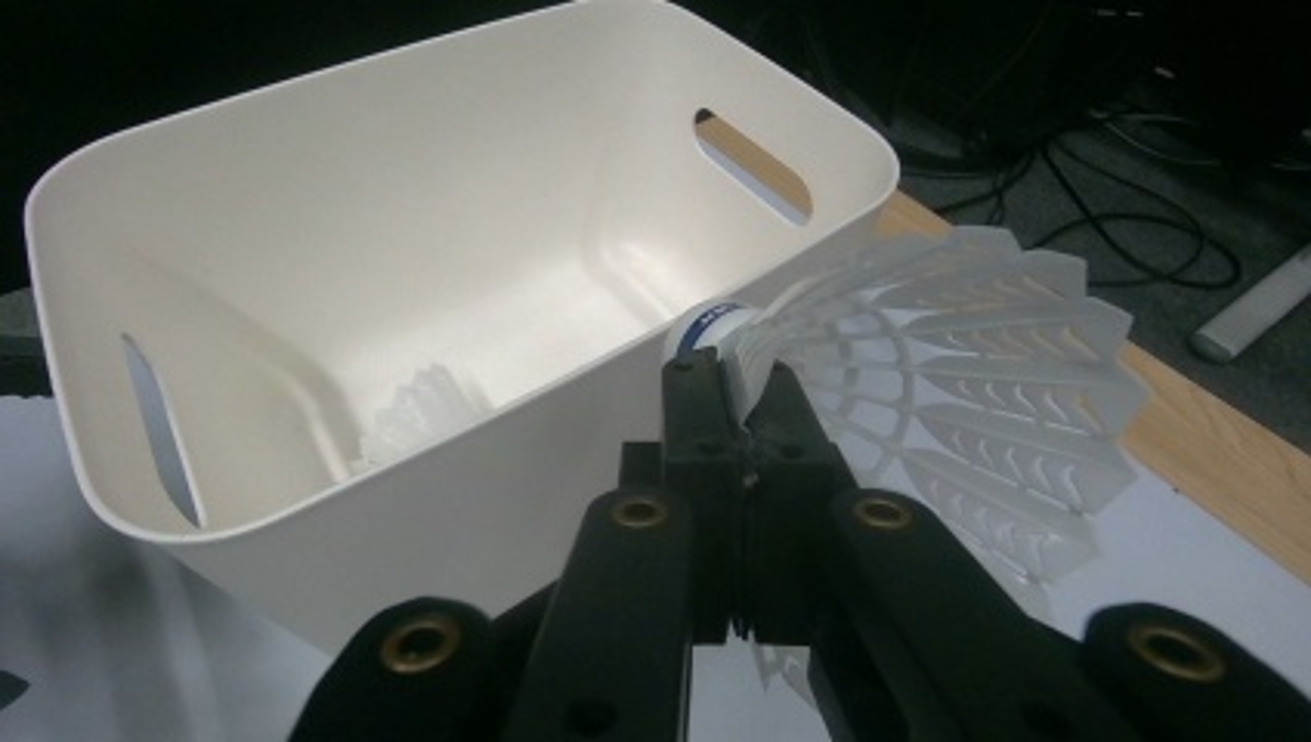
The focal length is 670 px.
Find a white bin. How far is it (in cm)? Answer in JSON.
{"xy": [456, 205], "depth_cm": 33.3}
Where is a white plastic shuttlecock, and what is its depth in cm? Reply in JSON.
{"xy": [947, 344], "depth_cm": 16.4}
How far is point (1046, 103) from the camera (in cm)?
141.9
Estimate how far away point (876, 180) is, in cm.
24.1
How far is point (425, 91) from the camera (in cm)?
28.8
